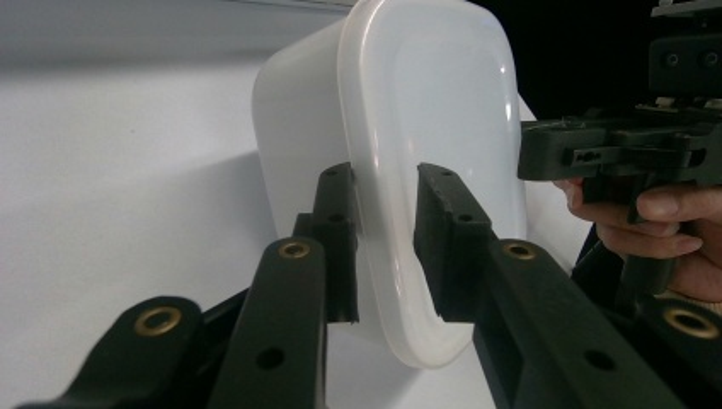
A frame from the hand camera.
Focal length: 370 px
Operator: How much further from the camera does the spot at pixel <22, 43> appear to be than the spot at pixel <28, 346> in millimeters?
Robot: approx. 33mm
Operator: Check if the spot at pixel <128, 200> is closer to camera than the spot at pixel <395, 195>.
Robot: no
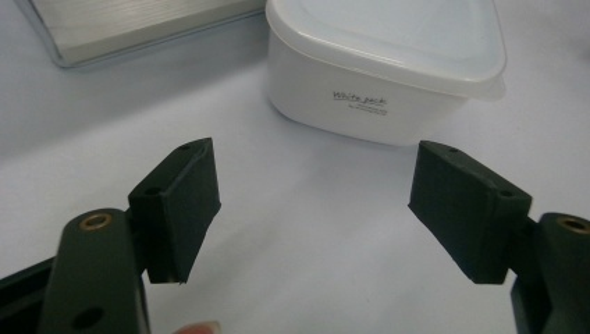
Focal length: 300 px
Operator: How much further from the camera does the spot at pixel <571, 63> appear to be than the spot at pixel <429, 120> in millimeters?
Robot: approx. 112mm
Operator: Check if the spot at pixel <288, 130> is closer to camera than the spot at pixel <237, 188>.
Robot: no
